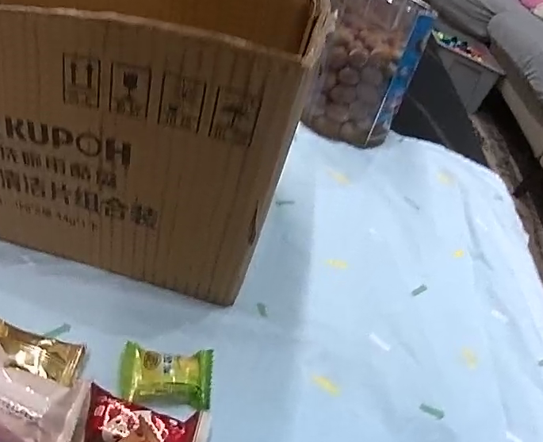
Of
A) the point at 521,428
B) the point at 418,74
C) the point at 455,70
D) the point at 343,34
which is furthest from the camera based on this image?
the point at 455,70

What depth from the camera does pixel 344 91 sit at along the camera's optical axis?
0.41m

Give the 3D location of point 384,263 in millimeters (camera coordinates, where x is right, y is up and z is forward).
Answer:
(79, -27, 335)

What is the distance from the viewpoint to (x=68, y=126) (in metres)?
0.20

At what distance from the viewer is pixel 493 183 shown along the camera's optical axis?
476 mm

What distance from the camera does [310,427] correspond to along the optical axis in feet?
0.75

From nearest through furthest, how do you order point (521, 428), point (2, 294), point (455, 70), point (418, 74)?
point (2, 294), point (521, 428), point (418, 74), point (455, 70)

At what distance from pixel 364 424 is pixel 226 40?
0.19 m

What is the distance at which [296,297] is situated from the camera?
0.29 metres

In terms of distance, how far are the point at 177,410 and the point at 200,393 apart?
0.048 ft

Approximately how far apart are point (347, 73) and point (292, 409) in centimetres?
28.5

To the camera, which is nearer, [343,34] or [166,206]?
[166,206]

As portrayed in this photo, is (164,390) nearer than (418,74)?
Yes

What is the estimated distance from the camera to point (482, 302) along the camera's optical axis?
336 mm

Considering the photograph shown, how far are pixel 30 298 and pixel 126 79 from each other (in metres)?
0.14

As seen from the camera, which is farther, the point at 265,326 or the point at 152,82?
the point at 265,326

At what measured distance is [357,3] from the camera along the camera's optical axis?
369 millimetres

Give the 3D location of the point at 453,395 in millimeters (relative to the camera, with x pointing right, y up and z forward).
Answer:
(113, -98, 268)

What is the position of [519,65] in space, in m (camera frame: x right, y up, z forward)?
(0.803, 0.542, 1.392)

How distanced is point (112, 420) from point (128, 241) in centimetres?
9.4

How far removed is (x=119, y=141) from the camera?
0.20 metres

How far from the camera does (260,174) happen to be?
0.20m

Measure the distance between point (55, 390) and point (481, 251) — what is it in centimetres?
33.4
